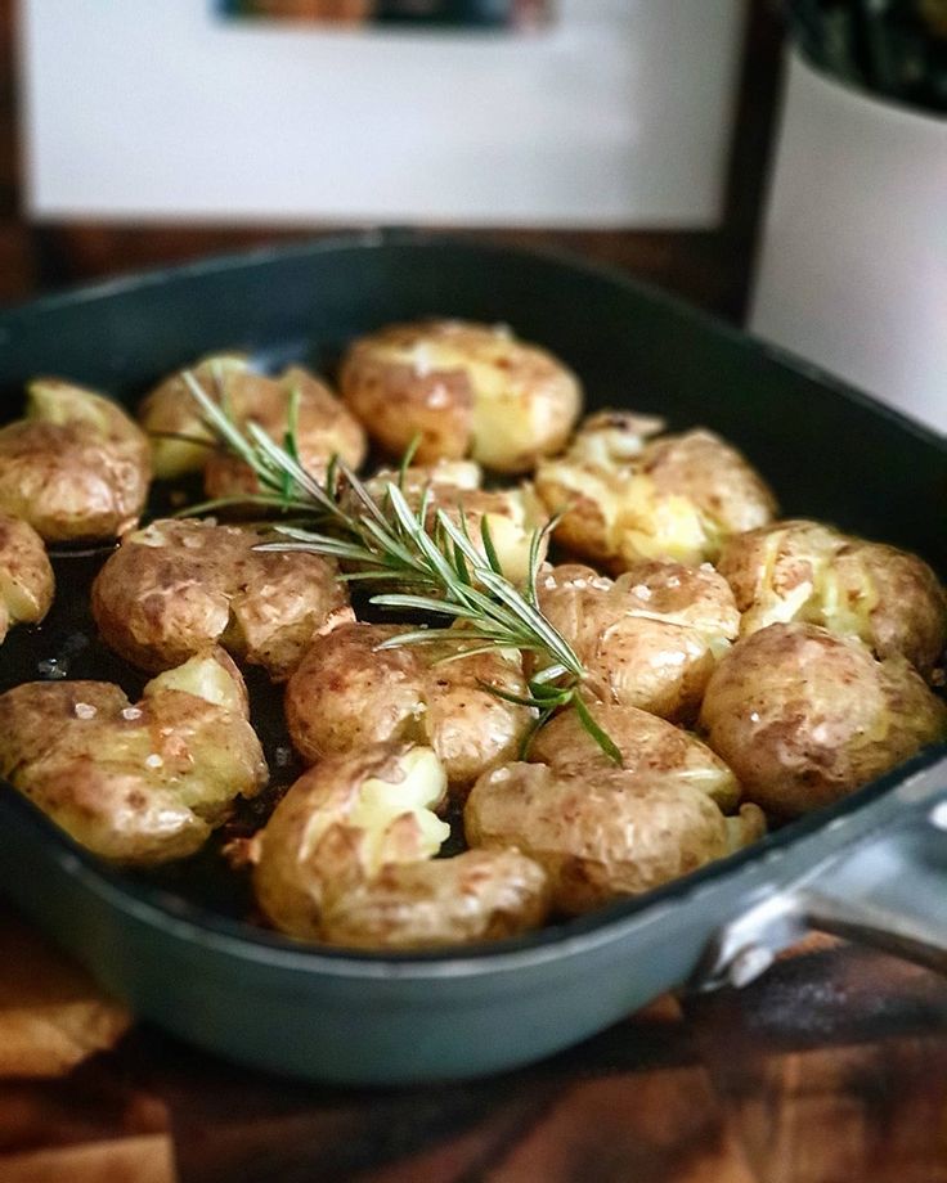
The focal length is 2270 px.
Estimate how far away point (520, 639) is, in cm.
46.7
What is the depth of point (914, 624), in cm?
49.5
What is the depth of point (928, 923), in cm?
41.2
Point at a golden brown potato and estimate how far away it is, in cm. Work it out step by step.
Location: (602, 828)
Edges: (463, 815), (759, 836)
Apparent size = √((759 - 463)² + (836 - 815)²) = 297 px
True size ≈ 5.6 cm
Depth = focal length · true size / apparent size = 2270 · 5.6 / 297 = 42.8 cm
